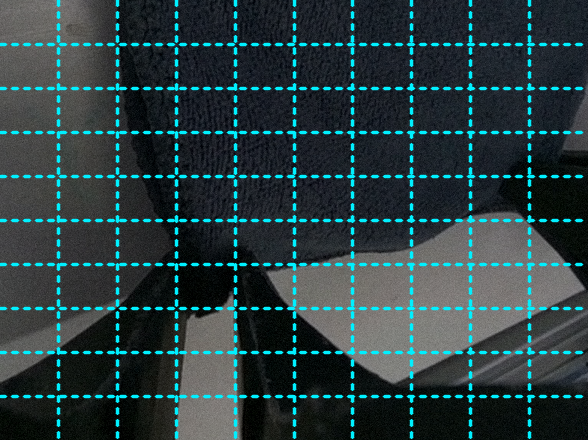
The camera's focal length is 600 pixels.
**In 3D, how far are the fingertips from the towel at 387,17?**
71mm.

